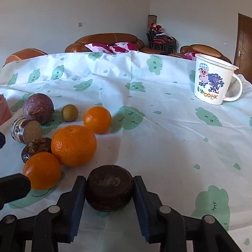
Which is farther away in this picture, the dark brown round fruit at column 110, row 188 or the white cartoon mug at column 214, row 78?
the white cartoon mug

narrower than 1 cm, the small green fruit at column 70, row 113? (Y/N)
N

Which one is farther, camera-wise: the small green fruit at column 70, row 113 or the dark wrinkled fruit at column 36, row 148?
the small green fruit

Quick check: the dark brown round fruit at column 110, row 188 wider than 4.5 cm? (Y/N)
N

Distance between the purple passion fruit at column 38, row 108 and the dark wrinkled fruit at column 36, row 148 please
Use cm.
7.3 cm

